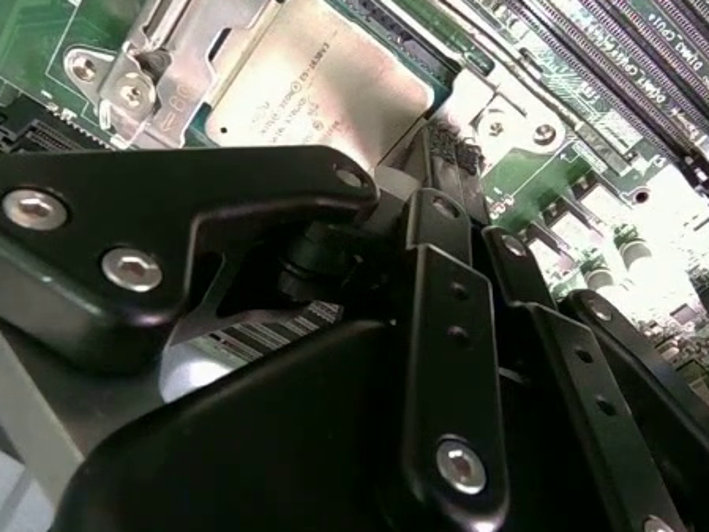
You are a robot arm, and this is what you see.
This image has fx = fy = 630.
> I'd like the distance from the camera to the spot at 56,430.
6.9cm
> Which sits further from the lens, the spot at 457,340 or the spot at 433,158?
the spot at 433,158
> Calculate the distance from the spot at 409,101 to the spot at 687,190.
7.7cm
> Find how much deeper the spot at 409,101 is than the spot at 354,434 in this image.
6.8cm
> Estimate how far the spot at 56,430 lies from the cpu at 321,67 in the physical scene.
9.7cm
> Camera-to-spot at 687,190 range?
15.8cm
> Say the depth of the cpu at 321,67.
13.9cm
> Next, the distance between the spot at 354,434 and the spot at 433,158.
8.4cm
